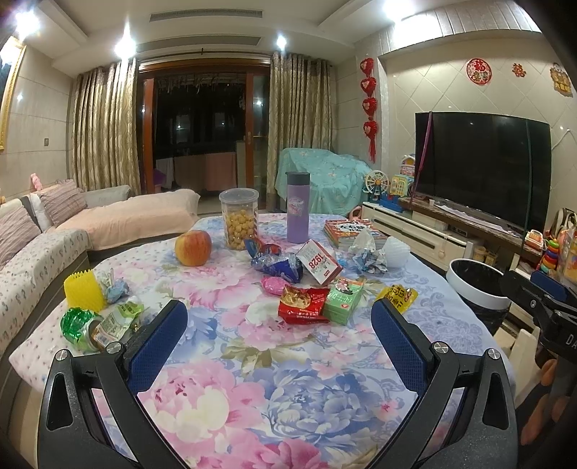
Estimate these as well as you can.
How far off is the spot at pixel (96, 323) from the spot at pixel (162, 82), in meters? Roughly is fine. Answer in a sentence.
From the spot at pixel (162, 82) to the spot at pixel (96, 323) it is 3.42 meters.

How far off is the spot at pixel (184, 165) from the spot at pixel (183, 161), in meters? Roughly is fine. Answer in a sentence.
From the spot at pixel (183, 161) to the spot at pixel (184, 165) it is 0.08 meters.

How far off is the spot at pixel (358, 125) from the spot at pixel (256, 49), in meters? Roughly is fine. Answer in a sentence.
From the spot at pixel (256, 49) to the spot at pixel (358, 125) it is 1.63 meters.

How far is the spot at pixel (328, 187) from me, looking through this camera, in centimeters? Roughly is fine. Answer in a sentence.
Measured from the camera, the spot at pixel (328, 187) is 200 centimeters away.

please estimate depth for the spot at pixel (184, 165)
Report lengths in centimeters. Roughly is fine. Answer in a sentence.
In this image, the depth of the spot at pixel (184, 165) is roughly 348 centimeters.

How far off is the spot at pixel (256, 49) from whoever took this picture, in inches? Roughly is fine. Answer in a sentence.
The camera sees the spot at pixel (256, 49) at a depth of 81 inches.

